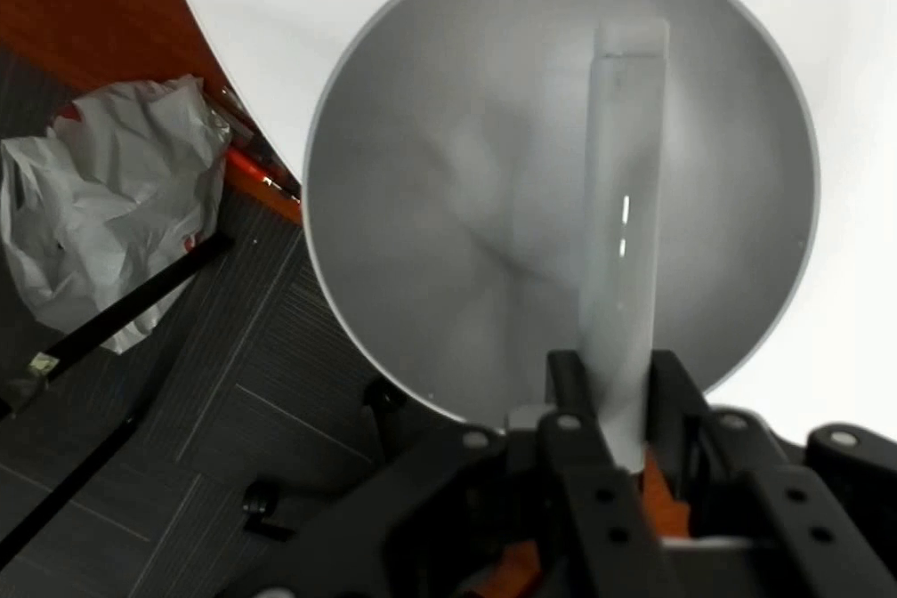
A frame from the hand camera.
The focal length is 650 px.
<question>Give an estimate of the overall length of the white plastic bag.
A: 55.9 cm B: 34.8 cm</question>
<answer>B: 34.8 cm</answer>
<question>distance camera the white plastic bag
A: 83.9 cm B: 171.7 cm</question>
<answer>A: 83.9 cm</answer>
